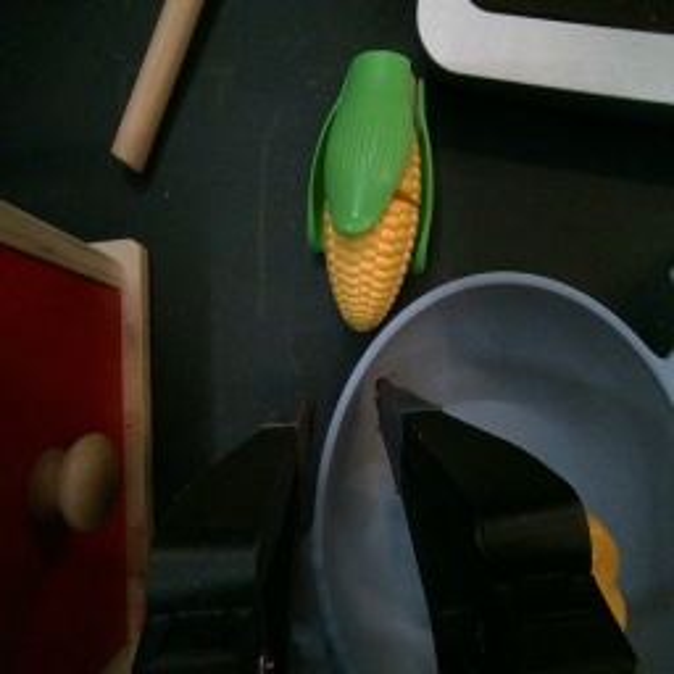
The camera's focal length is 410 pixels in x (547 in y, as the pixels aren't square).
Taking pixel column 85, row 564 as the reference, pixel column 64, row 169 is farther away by 2in.
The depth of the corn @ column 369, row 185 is 6in.
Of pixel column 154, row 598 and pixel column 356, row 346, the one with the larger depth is pixel column 356, row 346.
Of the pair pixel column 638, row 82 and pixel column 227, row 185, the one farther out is pixel column 227, row 185.
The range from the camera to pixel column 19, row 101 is 8in.
